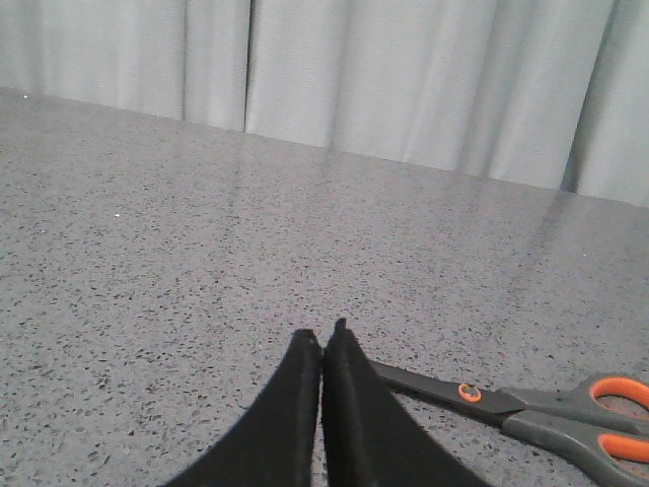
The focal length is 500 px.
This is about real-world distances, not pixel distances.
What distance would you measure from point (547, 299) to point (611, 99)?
1.150 feet

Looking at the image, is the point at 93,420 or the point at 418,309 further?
the point at 418,309

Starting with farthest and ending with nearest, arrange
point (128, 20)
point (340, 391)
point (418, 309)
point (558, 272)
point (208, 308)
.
point (128, 20) > point (558, 272) > point (418, 309) > point (208, 308) > point (340, 391)

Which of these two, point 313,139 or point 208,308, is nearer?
point 208,308

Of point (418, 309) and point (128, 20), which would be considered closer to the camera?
point (418, 309)

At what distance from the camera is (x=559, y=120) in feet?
1.893

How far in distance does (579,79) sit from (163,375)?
544 millimetres

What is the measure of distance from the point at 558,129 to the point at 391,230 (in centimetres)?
30.0

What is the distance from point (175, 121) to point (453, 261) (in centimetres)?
35.8

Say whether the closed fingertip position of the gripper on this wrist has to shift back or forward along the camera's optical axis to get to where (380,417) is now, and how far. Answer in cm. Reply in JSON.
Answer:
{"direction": "back", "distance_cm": 3.9}

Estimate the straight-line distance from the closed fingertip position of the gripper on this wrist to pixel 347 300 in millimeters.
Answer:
184

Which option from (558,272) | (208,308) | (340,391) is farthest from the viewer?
(558,272)

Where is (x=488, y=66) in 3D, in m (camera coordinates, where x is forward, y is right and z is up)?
(0.568, 0.184, 0.177)

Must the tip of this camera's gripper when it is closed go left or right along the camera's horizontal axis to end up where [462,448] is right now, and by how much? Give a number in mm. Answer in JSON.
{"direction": "right", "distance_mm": 59}

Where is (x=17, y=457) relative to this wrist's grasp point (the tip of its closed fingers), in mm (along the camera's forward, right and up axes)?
(56, -105, -47)

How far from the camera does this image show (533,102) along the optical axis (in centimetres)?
56.2

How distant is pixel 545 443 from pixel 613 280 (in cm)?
22.6

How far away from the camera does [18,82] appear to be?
0.554 meters

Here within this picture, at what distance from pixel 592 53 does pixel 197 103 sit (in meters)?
0.441

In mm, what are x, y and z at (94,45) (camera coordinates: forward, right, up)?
(532, -243, 188)

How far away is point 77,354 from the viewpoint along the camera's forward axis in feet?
0.723

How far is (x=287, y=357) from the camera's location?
0.097 metres

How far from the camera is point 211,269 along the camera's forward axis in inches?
11.95

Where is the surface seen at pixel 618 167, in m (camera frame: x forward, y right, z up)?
(0.603, 0.350, 0.066)

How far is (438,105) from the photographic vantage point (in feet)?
1.832

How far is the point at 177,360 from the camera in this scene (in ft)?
0.749

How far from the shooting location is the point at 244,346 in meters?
0.245
